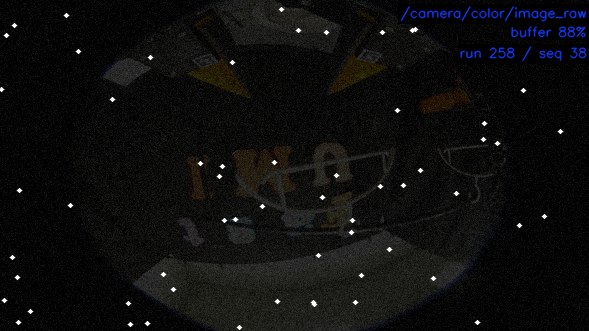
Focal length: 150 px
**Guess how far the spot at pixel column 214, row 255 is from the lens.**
0.801 m

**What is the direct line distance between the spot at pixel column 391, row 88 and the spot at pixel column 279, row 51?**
1.069 m

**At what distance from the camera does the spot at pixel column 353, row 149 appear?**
1.110 m

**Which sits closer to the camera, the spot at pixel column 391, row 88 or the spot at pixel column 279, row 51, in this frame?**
The spot at pixel column 391, row 88

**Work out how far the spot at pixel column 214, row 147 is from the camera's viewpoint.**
0.824 m

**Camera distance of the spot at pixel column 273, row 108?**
0.946 m

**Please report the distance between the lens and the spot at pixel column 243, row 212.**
0.860 m

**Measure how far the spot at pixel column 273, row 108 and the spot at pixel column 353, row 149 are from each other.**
0.711 m

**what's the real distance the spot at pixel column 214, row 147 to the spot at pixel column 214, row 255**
0.938 m

